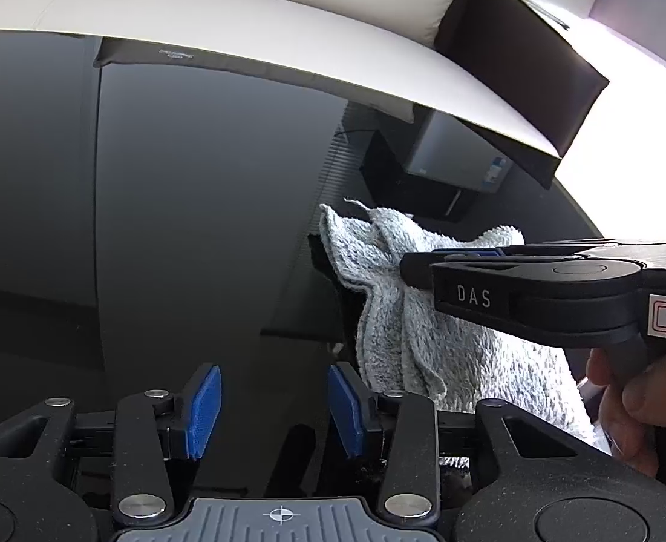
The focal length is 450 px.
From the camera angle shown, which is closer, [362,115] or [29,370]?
[29,370]

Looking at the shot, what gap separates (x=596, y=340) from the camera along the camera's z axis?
124 mm

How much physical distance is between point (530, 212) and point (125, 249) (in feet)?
1.207

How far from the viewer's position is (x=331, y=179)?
1.082 ft

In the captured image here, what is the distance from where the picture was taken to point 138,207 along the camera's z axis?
243mm

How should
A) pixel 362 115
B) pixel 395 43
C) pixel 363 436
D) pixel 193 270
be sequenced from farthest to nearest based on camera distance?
pixel 395 43 > pixel 362 115 > pixel 193 270 > pixel 363 436

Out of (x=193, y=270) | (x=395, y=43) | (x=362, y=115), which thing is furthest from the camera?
(x=395, y=43)

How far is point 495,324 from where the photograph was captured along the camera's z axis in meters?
0.150

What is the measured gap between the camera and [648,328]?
0.401 feet

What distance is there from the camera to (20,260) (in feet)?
0.617

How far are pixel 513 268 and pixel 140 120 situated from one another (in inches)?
11.17

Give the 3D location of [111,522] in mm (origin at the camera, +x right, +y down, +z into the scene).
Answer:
(-34, 40, 57)

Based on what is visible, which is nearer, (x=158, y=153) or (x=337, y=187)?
(x=158, y=153)

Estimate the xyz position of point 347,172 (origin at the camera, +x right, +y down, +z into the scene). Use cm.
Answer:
(1.2, -7.5, 34.5)

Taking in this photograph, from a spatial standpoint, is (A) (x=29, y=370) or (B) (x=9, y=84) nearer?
(A) (x=29, y=370)

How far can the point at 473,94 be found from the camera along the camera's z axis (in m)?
0.874

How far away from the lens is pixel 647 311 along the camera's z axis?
0.400 feet

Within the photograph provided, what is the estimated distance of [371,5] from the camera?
1.053 m

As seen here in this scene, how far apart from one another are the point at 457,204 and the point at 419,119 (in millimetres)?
164

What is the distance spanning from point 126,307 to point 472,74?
123.3 cm

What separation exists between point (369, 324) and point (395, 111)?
13.66 inches

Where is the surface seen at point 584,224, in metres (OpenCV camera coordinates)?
(0.289, -0.052, 0.460)

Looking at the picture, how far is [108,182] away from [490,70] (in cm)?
112.0
